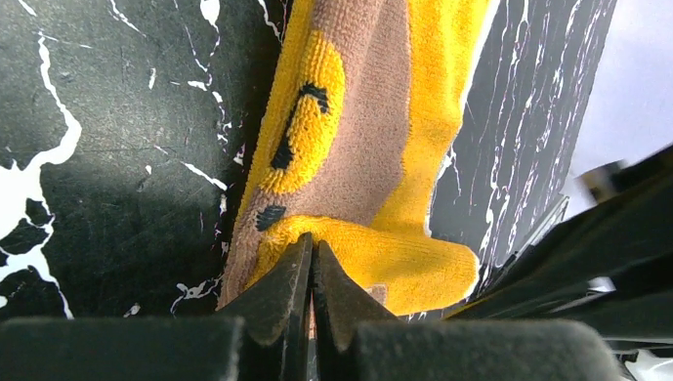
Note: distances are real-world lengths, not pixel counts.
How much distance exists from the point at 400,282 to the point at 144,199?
113mm

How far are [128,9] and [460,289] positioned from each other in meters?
0.18

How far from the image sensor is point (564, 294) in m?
0.14

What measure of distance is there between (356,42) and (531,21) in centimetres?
25.3

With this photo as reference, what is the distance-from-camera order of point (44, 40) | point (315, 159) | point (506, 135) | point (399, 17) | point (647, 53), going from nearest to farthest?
point (44, 40)
point (315, 159)
point (399, 17)
point (506, 135)
point (647, 53)

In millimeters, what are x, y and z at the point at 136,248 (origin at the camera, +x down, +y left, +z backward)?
(15, 52, -106)

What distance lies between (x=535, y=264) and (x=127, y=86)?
14.2 centimetres

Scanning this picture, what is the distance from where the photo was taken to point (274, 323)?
77 mm

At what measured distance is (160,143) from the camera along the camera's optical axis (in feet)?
0.34

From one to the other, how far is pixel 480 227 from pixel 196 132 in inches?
12.08

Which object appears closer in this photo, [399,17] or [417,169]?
[399,17]

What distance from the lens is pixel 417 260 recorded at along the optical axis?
180 millimetres

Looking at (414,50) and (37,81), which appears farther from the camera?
(414,50)

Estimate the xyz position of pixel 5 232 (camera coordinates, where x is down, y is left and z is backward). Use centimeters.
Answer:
(0.9, 6.7, -8.1)

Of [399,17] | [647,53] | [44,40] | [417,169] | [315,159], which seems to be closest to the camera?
[44,40]

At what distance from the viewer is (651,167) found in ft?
0.52

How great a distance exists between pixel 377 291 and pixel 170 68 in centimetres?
11.9

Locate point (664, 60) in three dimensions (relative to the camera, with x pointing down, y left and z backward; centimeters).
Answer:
(-18.0, -45.3, -60.2)

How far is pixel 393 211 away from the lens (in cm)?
18.3

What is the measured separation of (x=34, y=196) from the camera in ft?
0.28

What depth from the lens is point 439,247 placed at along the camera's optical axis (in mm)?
190

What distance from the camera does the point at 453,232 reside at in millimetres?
312

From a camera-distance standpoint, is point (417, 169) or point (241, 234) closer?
point (241, 234)
